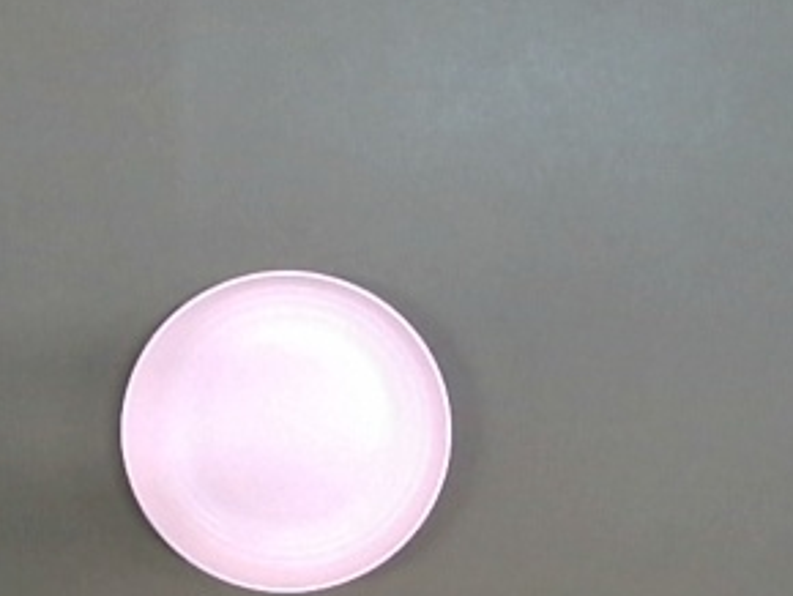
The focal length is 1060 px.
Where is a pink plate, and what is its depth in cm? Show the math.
Position in the image: (285, 433)
Edges: (118, 431), (452, 431)
Size in pixels = 452 − 118 = 334 px
Actual size ≈ 20.0 cm
Distance = focal length × actual size ÷ size in pixels = 1060 × 20.0 ÷ 334 = 63.5 cm
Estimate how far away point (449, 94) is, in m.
0.64
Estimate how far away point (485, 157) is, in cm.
64.2
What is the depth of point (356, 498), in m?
0.66
